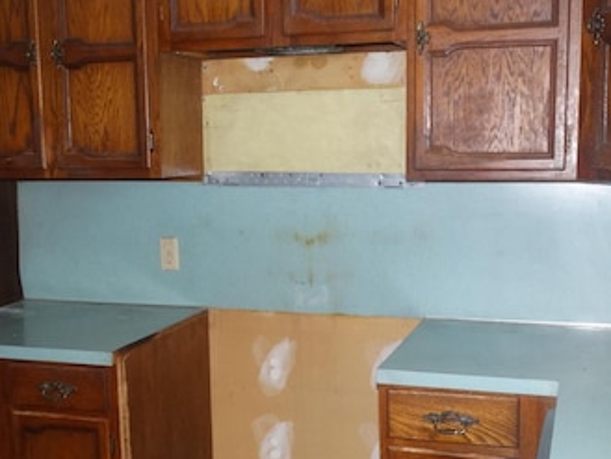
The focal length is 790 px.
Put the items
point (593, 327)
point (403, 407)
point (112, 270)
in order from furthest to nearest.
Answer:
point (112, 270) > point (593, 327) > point (403, 407)

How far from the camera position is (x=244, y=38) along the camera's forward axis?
2.24 meters

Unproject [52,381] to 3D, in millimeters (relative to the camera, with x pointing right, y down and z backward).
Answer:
(-723, 437, -2241)

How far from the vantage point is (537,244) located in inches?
93.0

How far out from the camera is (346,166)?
251 centimetres

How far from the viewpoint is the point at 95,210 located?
9.16 feet

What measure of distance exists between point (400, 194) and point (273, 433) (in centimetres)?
93

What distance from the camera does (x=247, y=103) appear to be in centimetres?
260

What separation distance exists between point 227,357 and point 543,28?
146 cm

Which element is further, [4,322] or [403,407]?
[4,322]

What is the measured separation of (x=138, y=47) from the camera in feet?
7.60

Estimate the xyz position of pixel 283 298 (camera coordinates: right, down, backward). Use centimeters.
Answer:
(-7, 23, -262)

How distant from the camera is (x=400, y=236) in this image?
2484 millimetres

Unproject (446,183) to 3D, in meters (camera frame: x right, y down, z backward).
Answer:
(0.43, -0.14, -2.38)

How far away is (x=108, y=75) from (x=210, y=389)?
1106 millimetres

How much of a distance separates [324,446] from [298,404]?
17cm

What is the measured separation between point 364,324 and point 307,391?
1.01ft

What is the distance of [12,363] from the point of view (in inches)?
89.3

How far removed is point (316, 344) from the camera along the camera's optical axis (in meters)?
2.60

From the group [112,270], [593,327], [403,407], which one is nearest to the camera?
[403,407]

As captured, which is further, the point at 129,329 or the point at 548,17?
the point at 129,329

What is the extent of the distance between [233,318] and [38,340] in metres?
0.66
